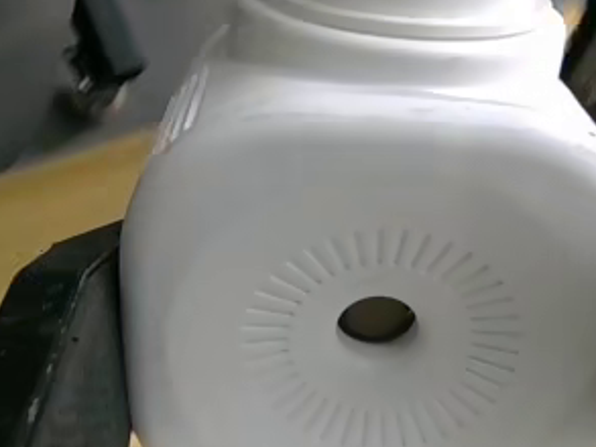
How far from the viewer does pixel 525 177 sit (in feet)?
0.243

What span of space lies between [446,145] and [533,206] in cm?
1.1

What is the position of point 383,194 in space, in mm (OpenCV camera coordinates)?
(8, -3, 76)

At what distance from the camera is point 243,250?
7.9 centimetres

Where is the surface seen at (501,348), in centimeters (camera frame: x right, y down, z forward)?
(2.2, 1.3, 8.6)

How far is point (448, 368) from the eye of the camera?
88 millimetres

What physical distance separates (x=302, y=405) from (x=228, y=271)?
0.019 metres

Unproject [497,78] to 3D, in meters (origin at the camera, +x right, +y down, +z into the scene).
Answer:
(0.019, -0.014, 0.076)

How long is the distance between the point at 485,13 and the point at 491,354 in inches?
1.42

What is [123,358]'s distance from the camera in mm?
89

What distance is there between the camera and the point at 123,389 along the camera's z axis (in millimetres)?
90

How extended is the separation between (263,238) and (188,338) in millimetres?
14

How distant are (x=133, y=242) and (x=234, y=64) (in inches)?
0.85

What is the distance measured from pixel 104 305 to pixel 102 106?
88.0 cm

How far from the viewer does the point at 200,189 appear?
0.076 metres

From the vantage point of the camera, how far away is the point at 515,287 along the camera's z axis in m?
0.082

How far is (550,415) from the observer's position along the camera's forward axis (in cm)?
9.0

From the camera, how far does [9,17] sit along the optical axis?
0.364m
